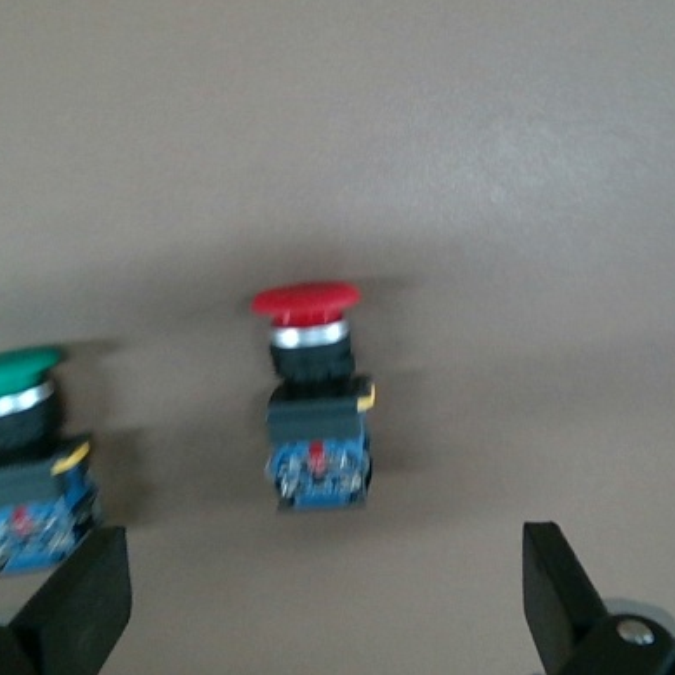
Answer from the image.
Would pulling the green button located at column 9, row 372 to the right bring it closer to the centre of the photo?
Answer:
yes
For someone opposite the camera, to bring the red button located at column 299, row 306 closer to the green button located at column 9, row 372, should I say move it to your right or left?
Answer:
right
